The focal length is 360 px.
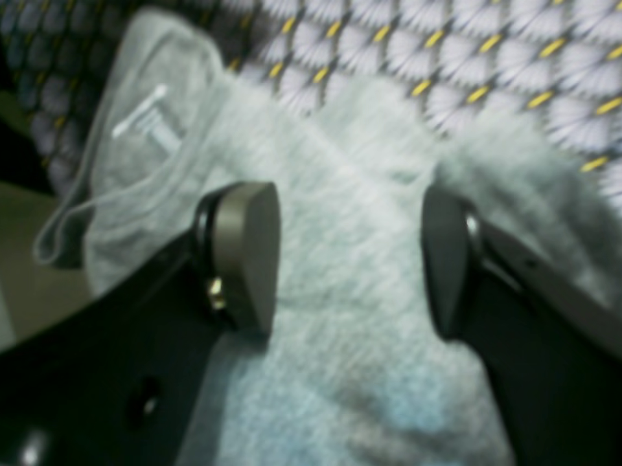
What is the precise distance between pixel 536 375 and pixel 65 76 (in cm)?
29.5

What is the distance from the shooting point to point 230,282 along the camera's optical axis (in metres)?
0.093

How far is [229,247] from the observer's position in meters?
0.090

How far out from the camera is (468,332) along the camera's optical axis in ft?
0.295

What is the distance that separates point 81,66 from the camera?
238 millimetres

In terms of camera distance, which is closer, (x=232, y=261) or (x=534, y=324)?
(x=534, y=324)

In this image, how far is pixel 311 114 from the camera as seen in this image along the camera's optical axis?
17.7cm

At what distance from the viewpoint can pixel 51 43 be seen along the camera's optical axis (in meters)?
0.250

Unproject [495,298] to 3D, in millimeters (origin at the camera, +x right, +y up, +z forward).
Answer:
(42, -15, 76)

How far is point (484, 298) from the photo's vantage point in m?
0.081

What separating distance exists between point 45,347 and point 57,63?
25.6cm

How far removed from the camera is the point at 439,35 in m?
0.166

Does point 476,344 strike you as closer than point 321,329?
Yes

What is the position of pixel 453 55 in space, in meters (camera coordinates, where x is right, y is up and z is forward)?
(0.068, 0.085, 0.163)

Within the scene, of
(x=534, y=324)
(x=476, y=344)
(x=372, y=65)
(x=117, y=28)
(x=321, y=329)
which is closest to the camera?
(x=534, y=324)

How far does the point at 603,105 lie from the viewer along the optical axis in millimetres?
141

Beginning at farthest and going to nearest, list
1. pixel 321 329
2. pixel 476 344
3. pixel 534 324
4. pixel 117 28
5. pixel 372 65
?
pixel 117 28 > pixel 372 65 > pixel 321 329 > pixel 476 344 > pixel 534 324

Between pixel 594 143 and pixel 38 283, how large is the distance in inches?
56.53

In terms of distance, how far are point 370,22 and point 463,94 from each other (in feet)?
0.201

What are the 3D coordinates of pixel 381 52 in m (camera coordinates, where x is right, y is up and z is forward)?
(0.036, 0.090, 0.175)

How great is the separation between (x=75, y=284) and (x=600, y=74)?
1.316 metres

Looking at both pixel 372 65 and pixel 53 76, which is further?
pixel 53 76

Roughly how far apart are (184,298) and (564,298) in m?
0.079
